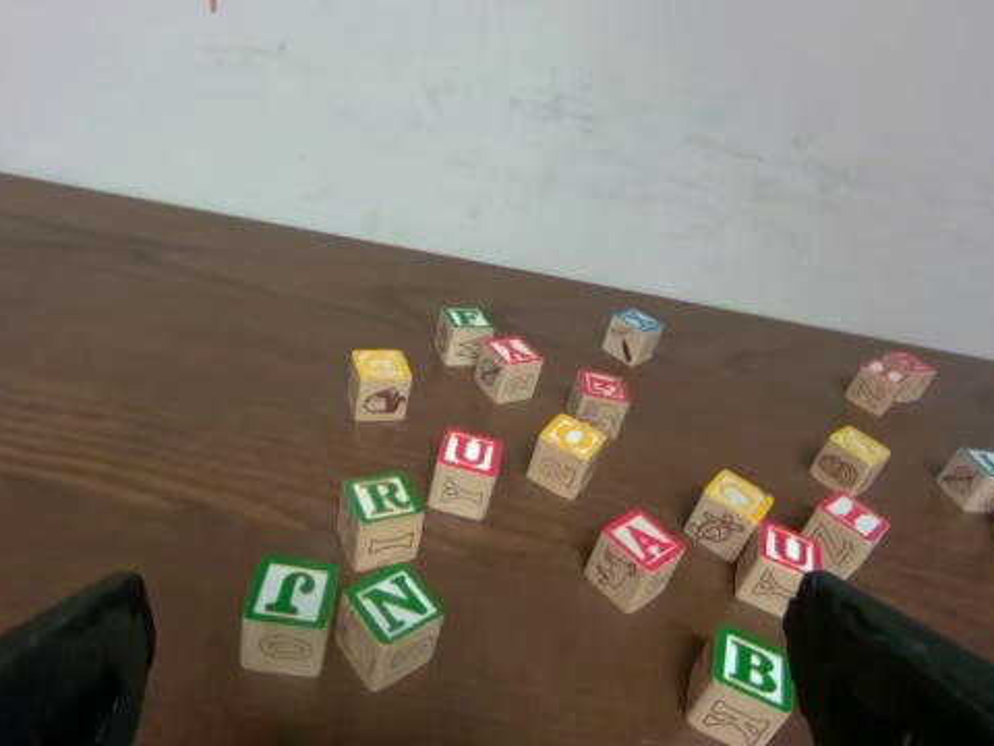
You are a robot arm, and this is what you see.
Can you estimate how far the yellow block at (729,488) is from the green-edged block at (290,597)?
Approx. 23.1cm.
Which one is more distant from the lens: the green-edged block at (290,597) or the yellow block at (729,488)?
The yellow block.
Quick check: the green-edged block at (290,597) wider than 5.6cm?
No.
